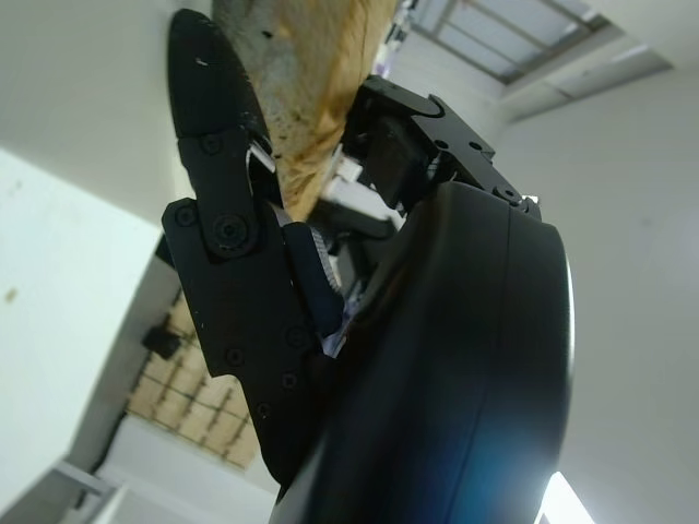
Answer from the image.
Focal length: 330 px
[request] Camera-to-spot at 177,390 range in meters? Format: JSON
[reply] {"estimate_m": 3.27}
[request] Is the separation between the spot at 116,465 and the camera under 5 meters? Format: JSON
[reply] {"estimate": true}
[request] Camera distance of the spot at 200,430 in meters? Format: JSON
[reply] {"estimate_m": 3.29}
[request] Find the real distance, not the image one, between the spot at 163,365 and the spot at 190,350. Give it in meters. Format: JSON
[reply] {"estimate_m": 0.33}
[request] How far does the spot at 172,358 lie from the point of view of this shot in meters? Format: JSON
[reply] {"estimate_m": 3.21}
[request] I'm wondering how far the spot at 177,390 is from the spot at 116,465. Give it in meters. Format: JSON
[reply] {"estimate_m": 0.98}
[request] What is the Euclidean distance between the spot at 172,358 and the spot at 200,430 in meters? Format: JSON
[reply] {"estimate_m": 0.79}
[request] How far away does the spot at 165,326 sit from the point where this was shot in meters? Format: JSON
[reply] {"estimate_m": 3.15}
